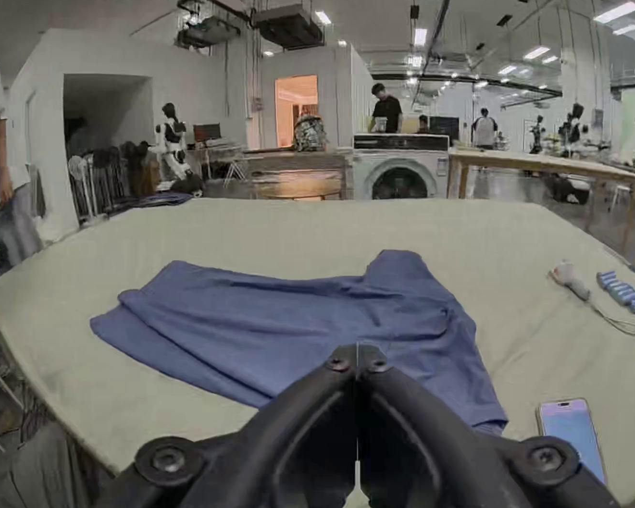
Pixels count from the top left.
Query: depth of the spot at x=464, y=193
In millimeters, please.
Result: about 1548 millimeters
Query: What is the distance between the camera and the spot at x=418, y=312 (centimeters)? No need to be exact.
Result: about 42 centimeters
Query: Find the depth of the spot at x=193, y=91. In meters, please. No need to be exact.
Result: about 4.96 meters
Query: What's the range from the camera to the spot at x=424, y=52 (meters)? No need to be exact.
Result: about 6.19 meters
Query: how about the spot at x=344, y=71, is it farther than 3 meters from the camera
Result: yes
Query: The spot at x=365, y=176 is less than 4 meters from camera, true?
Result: yes
